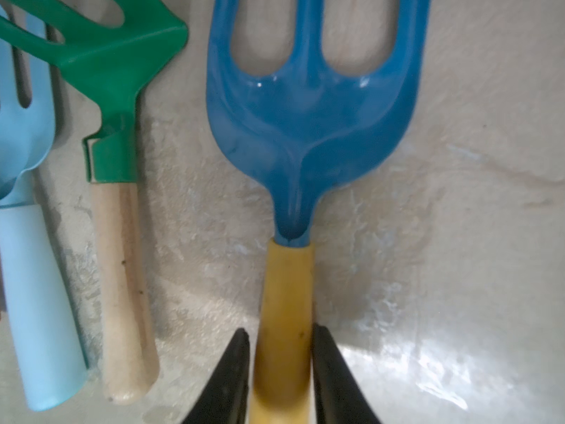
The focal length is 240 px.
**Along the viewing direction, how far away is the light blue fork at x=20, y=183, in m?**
Approx. 0.115m

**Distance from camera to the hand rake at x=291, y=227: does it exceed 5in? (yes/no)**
No

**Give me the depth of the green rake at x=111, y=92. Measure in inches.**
Approx. 3.8in

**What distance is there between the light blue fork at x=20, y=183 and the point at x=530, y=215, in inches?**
Approx. 8.3in

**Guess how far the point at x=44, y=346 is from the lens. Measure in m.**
Approx. 0.124m

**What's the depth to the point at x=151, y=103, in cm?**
Approx. 10.1cm

